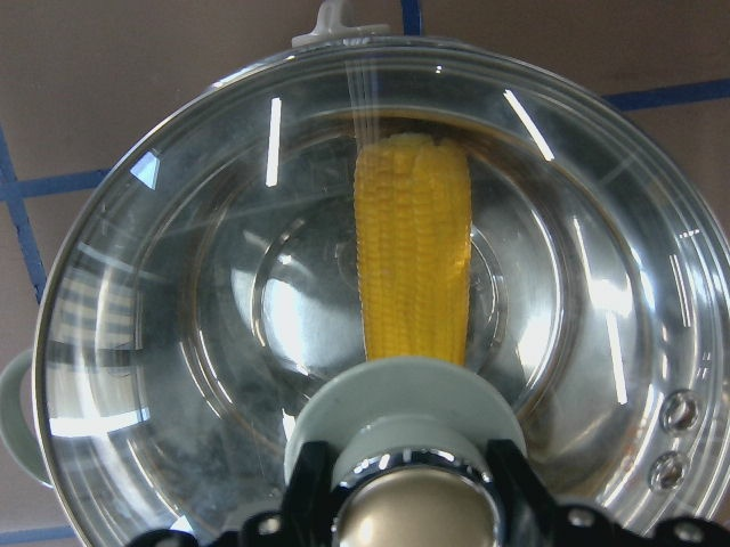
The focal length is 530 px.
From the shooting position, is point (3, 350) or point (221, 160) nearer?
point (221, 160)

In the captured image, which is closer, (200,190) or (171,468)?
(200,190)

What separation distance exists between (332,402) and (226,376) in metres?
0.127

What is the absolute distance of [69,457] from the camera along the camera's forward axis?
7.27 inches

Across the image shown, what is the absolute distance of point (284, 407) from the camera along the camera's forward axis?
274 mm

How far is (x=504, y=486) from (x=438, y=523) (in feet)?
0.068

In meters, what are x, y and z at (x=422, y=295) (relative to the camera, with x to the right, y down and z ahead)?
(0.021, 0.011, 0.221)

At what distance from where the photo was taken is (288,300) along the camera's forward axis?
0.290 m

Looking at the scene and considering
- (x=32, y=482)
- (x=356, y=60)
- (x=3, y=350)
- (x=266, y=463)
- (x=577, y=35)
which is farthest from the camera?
(x=32, y=482)

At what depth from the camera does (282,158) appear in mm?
206

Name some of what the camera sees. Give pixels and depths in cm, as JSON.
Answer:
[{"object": "corn", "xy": [414, 261], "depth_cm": 21.8}, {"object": "beige-gold knob", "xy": [412, 520], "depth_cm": 12.6}]

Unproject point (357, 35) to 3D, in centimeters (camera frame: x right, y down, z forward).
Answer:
(-0.5, -8.3, 18.6)

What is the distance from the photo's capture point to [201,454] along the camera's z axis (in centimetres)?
22.4

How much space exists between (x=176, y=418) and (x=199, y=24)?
0.202 m

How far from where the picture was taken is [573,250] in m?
0.245

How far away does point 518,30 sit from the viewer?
0.920ft

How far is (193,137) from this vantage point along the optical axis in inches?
6.63

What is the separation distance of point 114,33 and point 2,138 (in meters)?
0.089
